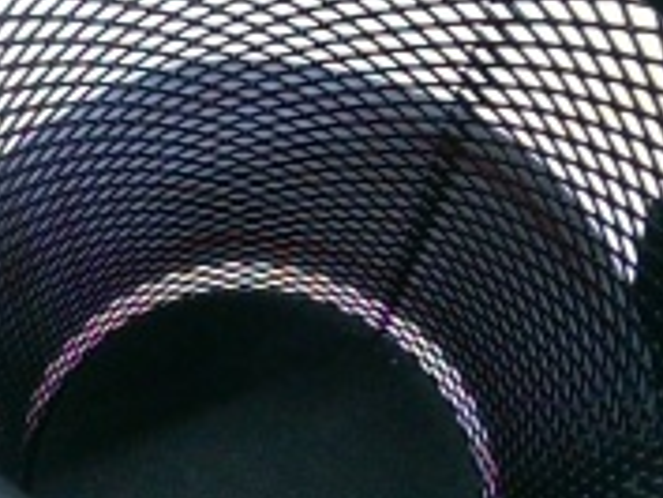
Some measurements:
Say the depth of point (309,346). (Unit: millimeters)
151 millimeters
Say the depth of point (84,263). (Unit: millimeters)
130 millimeters
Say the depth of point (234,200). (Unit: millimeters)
138 millimeters
